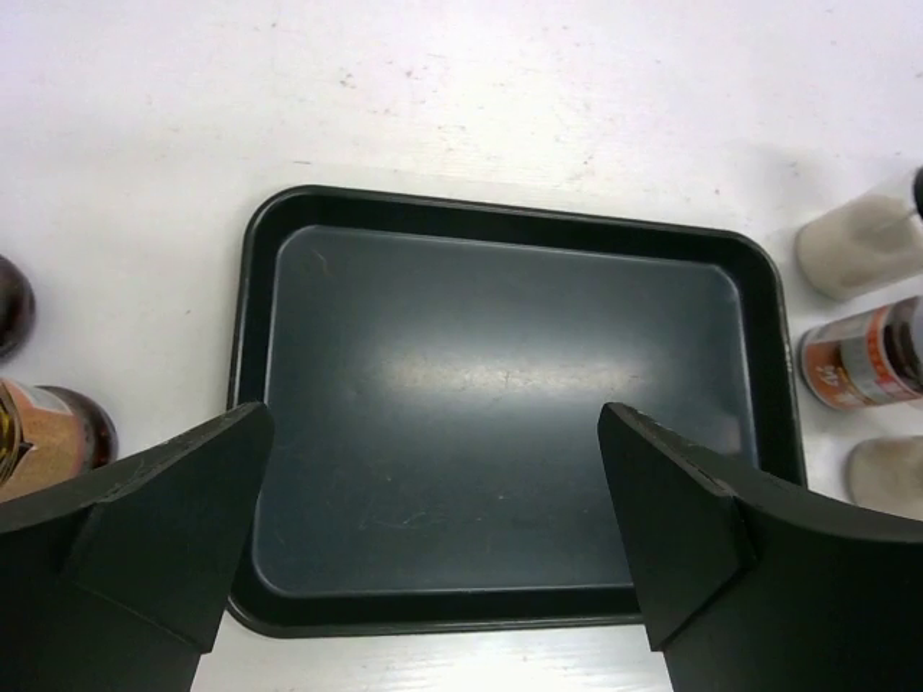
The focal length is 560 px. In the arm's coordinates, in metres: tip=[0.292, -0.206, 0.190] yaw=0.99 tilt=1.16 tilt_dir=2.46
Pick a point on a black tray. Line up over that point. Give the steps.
Black tray: pixel (434, 346)
Spot straight below the gripper: (371, 463)
Gap right in the image ≈ 0.036 m
Gap up in the image ≈ 0.069 m
Image right, in the arm's axes = (cos(yaw), sin(yaw)) = (cos(0.99), sin(0.99)) = (0.549, 0.836)
Image up, in the arm's axes = (-sin(yaw), cos(yaw)) = (-0.836, 0.549)
Move = gap right * image right + gap up * image up = 0.036 * (0.549, 0.836) + 0.069 * (-0.836, 0.549) = (-0.038, 0.068) m
Target = tip + move = (0.292, -0.206) + (-0.038, 0.068) = (0.254, -0.138) m
Distance to move = sqrt((-0.038)^2 + 0.068^2) = 0.078 m
Lined up already (within 0.02 m)? 0.078 >= 0.02, so no
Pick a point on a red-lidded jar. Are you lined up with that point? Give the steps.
Red-lidded jar: pixel (860, 359)
Spot straight below the gripper: (371, 463)
Gap right in the image ≈ 0.291 m
Gap up in the image ≈ 0.062 m
Image right, in the arm's axes = (cos(yaw), sin(yaw)) = (cos(0.99), sin(0.99)) = (0.549, 0.836)
Image up, in the arm's axes = (-sin(yaw), cos(yaw)) = (-0.836, 0.549)
Move = gap right * image right + gap up * image up = 0.291 * (0.549, 0.836) + 0.062 * (-0.836, 0.549) = (0.108, 0.277) m
Target = tip + move = (0.292, -0.206) + (0.108, 0.277) = (0.400, 0.071) m
Distance to move = sqrt(0.108^2 + 0.277^2) = 0.297 m
Lined up (within 0.02 m)? 0.297 >= 0.02, so no
